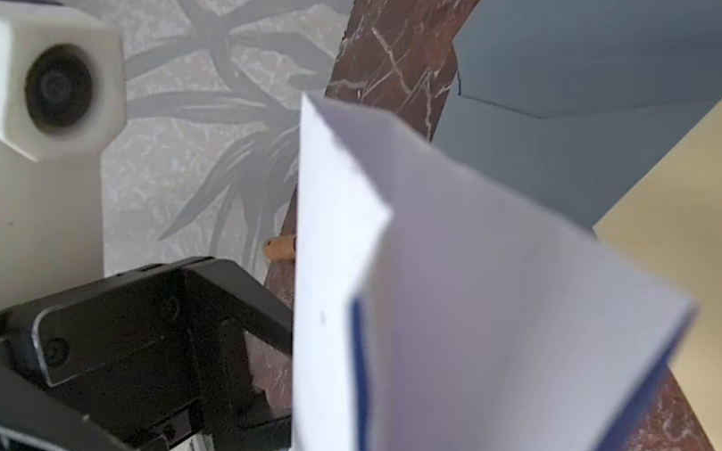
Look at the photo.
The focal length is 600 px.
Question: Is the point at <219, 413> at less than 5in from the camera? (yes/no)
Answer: no

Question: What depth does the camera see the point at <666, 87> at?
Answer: 10.4in

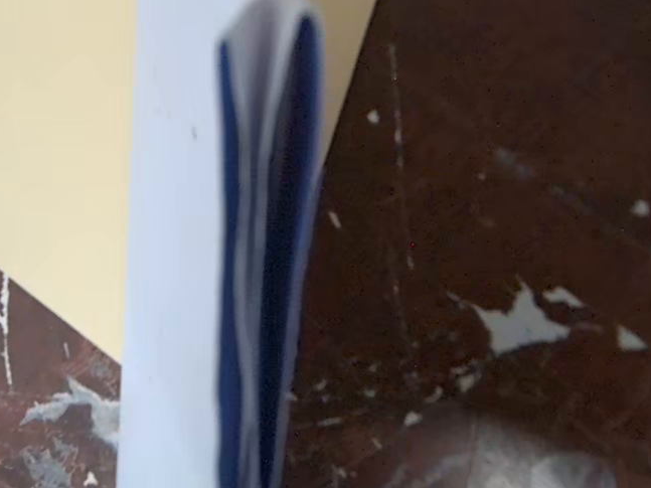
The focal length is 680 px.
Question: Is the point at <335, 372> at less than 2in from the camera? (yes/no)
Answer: no

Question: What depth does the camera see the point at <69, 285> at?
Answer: 6.0in

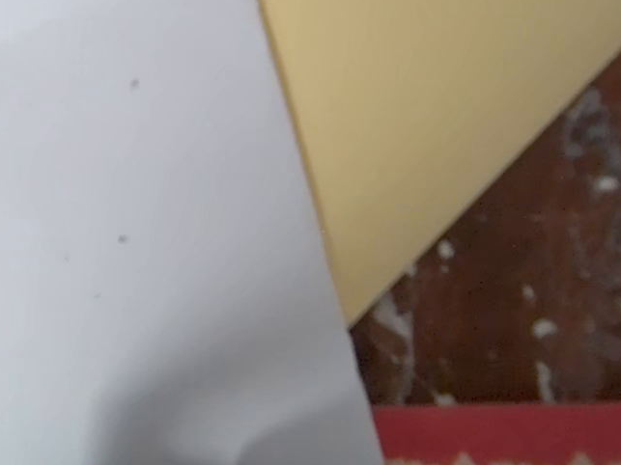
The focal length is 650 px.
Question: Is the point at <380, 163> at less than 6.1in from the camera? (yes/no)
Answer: yes

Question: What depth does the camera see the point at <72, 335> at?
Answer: 3.8in

